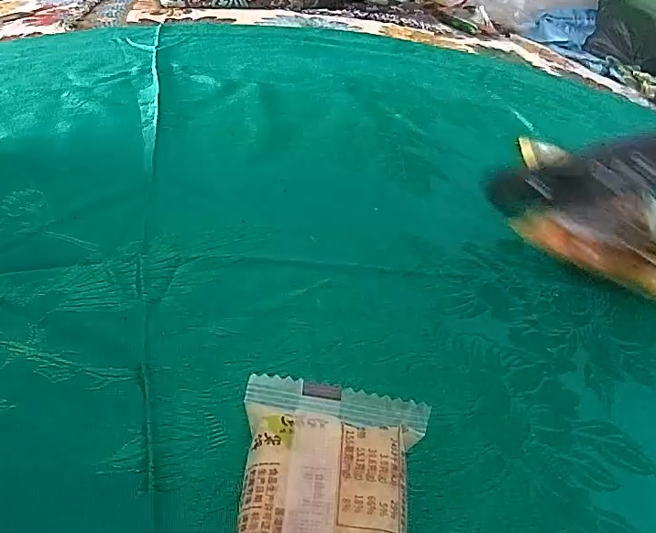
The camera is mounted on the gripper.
[request] I'm wondering how far the spot at [125, 47] is from the spot at [170, 365]. (Unit: mm)
[reply] 309
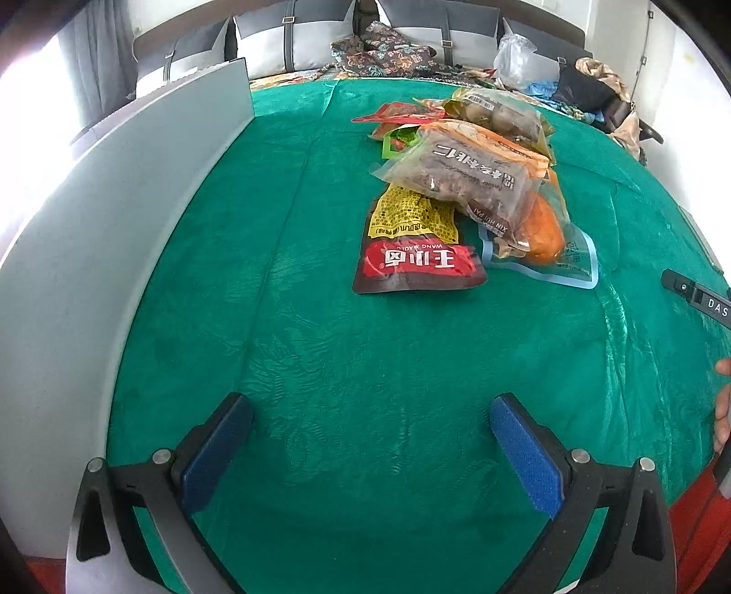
[request] I'm wondering how far the spot at [499, 413] is from the spot at [293, 443]. (Unit: mm)
[reply] 82
